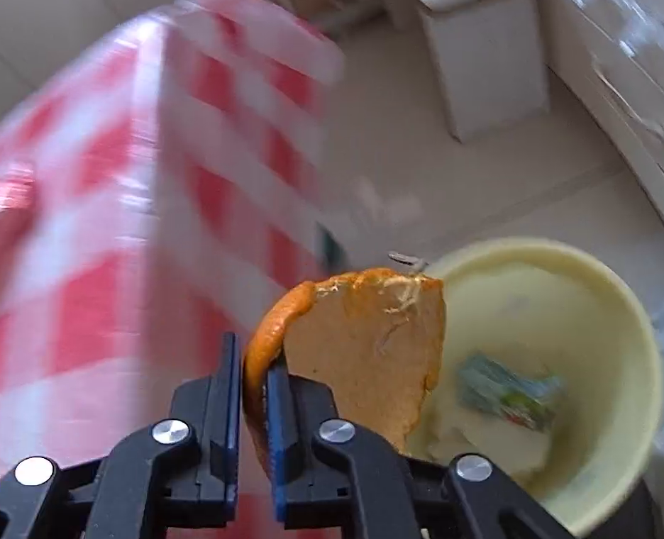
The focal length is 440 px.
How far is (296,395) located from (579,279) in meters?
0.274

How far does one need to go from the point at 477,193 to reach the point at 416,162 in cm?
11.5

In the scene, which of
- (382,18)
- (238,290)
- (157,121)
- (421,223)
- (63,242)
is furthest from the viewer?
(382,18)

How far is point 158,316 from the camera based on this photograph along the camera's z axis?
18.1 cm

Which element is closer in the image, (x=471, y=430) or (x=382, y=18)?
(x=471, y=430)

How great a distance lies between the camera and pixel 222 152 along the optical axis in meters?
0.324

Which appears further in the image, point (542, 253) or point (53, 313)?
point (542, 253)

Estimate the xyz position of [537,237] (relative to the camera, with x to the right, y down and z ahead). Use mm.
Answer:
(288, -40, 560)

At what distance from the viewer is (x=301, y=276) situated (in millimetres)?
403

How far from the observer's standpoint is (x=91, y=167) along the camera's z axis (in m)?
0.242

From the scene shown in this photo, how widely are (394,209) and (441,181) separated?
0.087 m

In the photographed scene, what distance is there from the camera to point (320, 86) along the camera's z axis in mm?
508

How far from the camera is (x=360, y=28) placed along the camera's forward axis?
0.864 meters

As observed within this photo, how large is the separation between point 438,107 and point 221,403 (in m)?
0.720

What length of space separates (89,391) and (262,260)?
20.2 cm

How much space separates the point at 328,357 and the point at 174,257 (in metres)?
0.114

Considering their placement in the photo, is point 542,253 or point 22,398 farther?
point 542,253

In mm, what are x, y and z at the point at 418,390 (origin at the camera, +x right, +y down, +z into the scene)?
(32, 43, 149)

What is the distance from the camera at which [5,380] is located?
18.8cm

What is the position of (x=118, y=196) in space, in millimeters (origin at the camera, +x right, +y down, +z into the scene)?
(-114, -39, 213)

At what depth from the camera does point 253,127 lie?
38.7cm

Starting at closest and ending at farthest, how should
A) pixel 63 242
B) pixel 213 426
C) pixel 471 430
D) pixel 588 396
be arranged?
pixel 213 426 < pixel 63 242 < pixel 588 396 < pixel 471 430

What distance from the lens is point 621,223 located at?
51.6 cm
